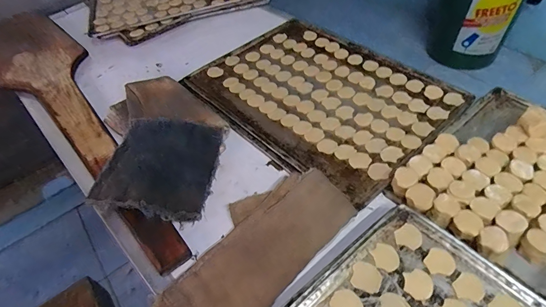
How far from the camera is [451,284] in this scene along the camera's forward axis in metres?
0.379

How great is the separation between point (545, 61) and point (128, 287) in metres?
2.437

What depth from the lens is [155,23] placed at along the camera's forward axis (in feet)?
2.754

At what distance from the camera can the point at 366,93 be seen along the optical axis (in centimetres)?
64.5

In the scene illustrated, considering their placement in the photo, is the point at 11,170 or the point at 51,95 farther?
the point at 11,170

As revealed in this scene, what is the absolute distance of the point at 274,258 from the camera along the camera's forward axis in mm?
421

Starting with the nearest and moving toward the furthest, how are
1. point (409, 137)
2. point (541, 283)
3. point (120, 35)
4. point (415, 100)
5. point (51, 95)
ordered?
point (541, 283)
point (409, 137)
point (415, 100)
point (51, 95)
point (120, 35)

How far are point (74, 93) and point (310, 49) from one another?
493 millimetres

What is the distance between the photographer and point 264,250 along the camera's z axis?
0.427m

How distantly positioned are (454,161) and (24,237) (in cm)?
154.5

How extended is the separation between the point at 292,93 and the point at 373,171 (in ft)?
0.761

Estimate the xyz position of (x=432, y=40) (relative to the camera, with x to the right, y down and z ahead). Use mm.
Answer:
(918, -651, 1977)

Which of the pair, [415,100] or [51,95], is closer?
[415,100]

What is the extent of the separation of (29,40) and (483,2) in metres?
1.917

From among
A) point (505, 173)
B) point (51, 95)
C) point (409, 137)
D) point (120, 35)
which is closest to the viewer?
point (505, 173)

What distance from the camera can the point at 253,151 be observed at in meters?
0.571

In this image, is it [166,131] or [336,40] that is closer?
[166,131]

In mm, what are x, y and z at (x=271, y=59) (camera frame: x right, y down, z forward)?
(-3, -205, 748)

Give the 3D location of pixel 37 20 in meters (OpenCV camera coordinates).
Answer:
(-0.601, -0.339, 0.879)

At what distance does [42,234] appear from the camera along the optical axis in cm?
136.8

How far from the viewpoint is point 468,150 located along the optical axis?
50.3 cm

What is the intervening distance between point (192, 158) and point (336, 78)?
1.072ft

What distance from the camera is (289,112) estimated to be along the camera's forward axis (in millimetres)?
631
